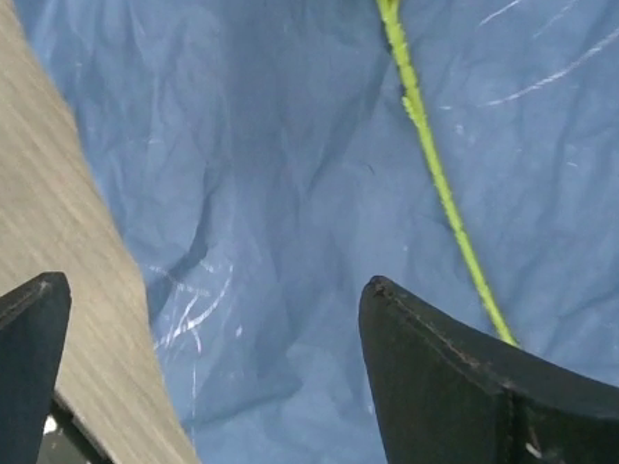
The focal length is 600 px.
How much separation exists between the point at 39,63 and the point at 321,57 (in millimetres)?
124

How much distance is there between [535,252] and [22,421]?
22.7 centimetres

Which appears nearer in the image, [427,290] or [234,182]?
[234,182]

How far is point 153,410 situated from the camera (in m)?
0.291

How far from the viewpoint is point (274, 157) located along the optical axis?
0.251m

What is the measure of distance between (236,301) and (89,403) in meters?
0.097

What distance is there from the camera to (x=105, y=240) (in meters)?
0.270

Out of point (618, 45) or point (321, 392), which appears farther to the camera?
point (321, 392)

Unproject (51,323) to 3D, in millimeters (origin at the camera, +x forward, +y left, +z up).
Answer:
(129, 58, -21)

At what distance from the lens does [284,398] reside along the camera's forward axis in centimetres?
28.7

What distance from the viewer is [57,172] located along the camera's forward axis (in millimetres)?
261

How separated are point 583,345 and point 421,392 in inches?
8.19

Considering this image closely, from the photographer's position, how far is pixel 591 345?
28.9 cm

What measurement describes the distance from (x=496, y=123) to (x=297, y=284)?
0.108 metres

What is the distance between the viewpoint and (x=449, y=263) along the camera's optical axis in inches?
10.85

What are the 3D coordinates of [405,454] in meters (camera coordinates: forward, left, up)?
(0.118, -0.017, -0.042)

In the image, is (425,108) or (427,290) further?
(427,290)

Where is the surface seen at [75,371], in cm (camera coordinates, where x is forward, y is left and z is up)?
(28.5, 11.6, -6.9)

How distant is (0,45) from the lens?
0.809ft

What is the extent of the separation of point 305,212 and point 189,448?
0.135 meters

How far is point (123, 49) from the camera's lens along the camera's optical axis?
240mm
